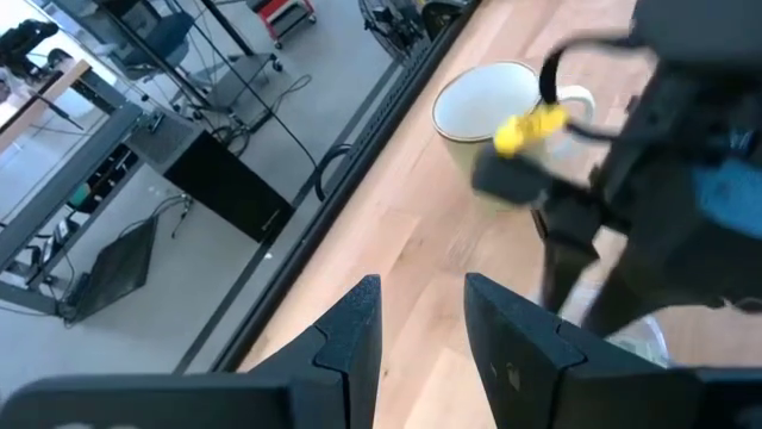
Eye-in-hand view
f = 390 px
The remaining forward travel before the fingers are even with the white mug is 247 mm.
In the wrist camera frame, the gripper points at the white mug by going up.
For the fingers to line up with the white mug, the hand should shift 80 mm to the right.
